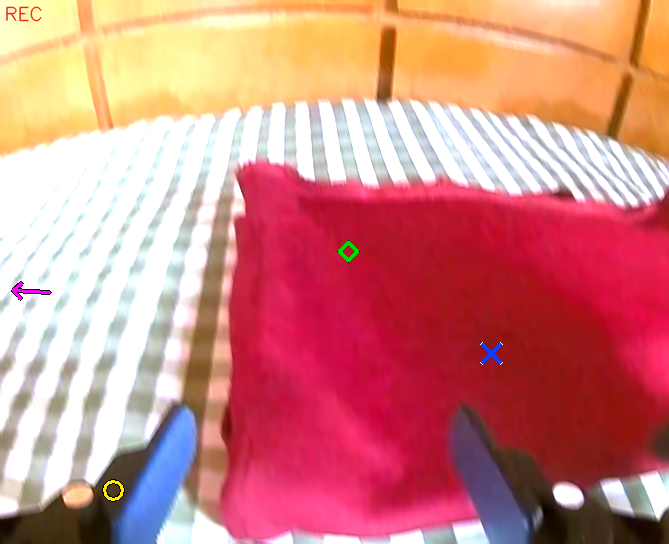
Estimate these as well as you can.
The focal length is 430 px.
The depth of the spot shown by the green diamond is 25.3 centimeters.
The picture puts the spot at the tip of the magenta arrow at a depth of 27.5 centimeters.
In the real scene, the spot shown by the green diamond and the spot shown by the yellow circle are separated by 19.9 centimeters, point to point.
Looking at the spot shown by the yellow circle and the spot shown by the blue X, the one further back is the spot shown by the blue X.
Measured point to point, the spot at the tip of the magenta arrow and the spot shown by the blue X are 35.1 centimeters apart.
